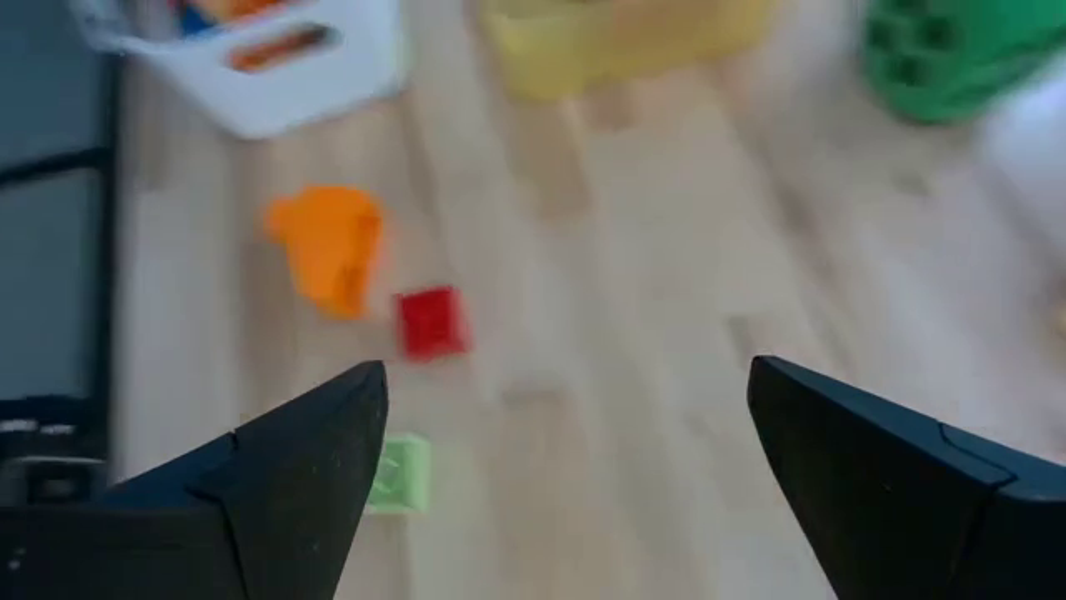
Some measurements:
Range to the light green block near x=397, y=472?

24.2 centimetres

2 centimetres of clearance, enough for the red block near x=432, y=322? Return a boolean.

false

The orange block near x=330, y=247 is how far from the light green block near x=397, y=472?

11.5 centimetres

